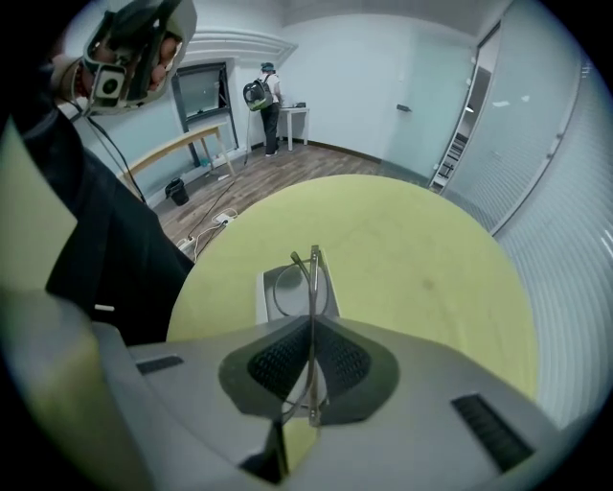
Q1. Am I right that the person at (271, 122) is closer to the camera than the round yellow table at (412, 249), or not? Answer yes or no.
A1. no

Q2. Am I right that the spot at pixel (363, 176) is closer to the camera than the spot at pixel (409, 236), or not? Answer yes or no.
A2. no

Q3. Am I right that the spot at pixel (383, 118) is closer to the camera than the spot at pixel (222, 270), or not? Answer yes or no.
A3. no

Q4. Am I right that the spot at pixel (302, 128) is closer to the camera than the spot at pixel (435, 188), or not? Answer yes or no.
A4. no

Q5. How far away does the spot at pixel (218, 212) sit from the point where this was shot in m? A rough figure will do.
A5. 1.4 m

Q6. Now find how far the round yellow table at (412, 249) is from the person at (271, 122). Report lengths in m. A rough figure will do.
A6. 2.7 m

